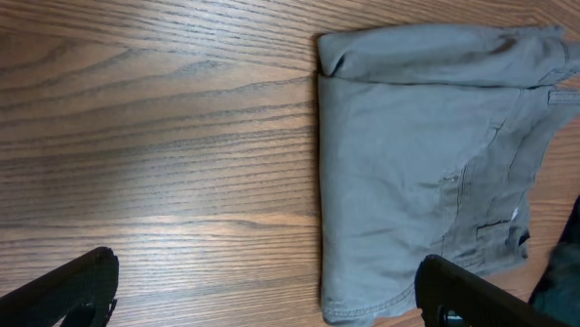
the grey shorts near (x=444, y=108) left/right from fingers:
Right 0.163 meters
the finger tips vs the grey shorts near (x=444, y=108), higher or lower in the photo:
Lower
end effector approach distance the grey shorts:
0.210 meters
